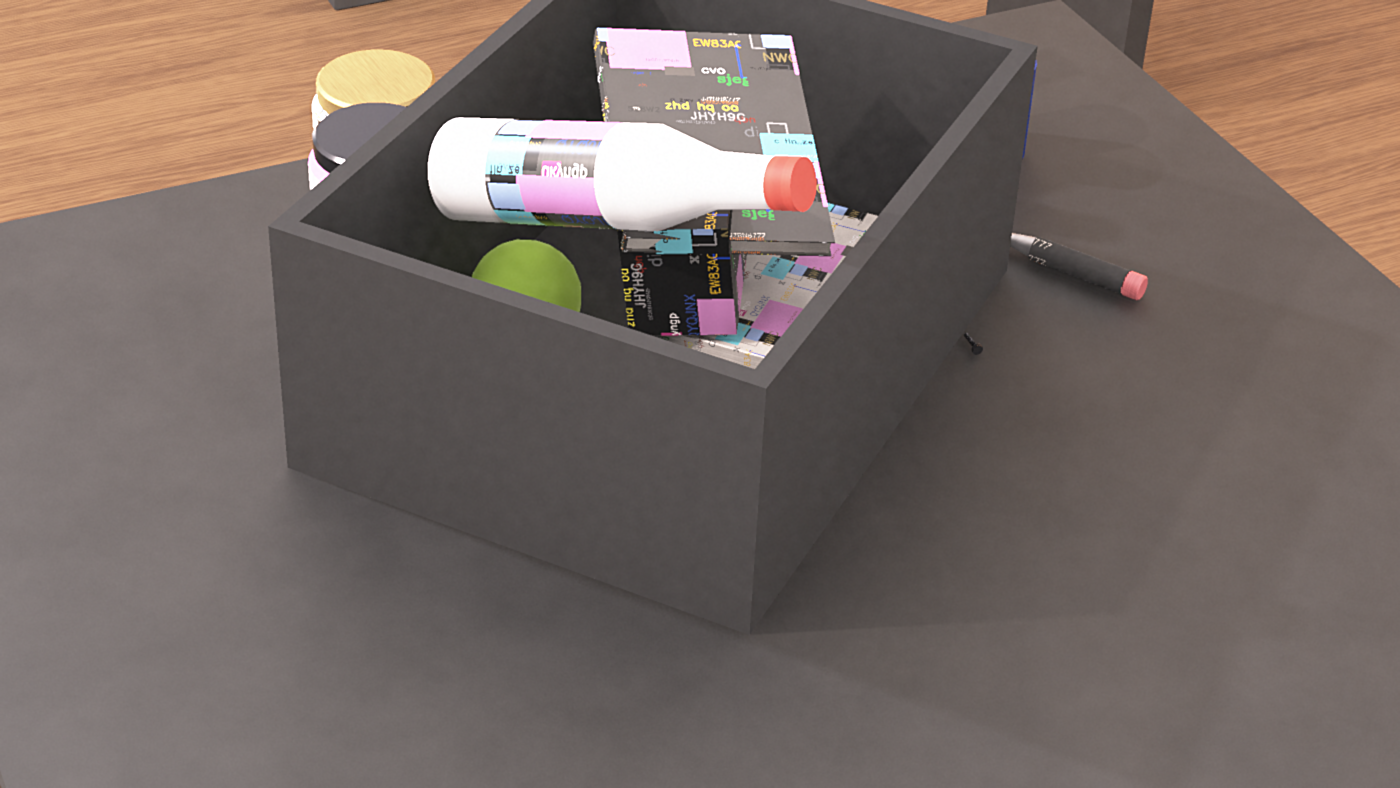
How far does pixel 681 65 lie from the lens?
60.24 inches

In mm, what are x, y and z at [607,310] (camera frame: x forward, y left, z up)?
(1604, 59, 53)

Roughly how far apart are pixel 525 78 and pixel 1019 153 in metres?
0.32

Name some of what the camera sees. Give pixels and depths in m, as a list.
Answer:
- bottle [602, 175]: 1.390 m

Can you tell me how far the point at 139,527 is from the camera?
4.674 ft

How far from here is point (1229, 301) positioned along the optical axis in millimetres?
1643

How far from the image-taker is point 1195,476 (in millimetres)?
1497

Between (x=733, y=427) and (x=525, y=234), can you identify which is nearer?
(x=733, y=427)

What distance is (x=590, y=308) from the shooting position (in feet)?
5.26

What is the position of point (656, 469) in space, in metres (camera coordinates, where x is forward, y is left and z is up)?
(1.336, 0.023, -0.040)

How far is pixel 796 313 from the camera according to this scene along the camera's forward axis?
1.50 m

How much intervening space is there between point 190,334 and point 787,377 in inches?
18.02

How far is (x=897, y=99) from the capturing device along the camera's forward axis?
1612mm

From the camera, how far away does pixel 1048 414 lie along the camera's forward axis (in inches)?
60.62

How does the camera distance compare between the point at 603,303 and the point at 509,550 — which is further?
the point at 603,303

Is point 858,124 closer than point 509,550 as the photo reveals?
No

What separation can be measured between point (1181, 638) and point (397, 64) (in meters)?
0.65

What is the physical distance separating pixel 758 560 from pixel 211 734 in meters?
0.30
